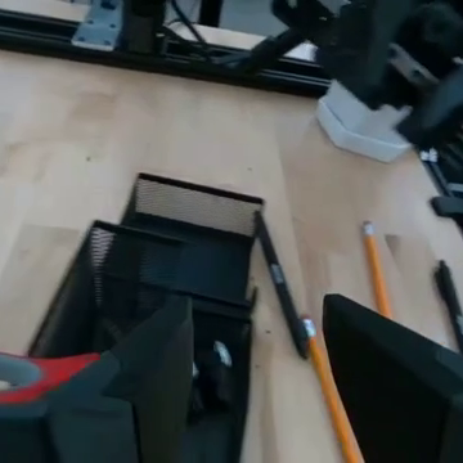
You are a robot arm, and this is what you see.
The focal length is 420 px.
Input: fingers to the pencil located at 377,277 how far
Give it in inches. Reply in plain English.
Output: My estimate: 11 inches.
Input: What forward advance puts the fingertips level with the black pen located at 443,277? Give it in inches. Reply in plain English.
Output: I'd say 9 inches.
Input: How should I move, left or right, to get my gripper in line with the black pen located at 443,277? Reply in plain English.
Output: Right, as far as I can tell.
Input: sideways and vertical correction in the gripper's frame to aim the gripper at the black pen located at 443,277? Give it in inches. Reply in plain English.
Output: It's 8 inches right and 4 inches down in the gripper's frame.
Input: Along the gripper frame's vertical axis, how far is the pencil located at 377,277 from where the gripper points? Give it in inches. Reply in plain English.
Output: The up/down offset of the pencil located at 377,277 from the tool axis, in the gripper's own frame, is 4 inches down.
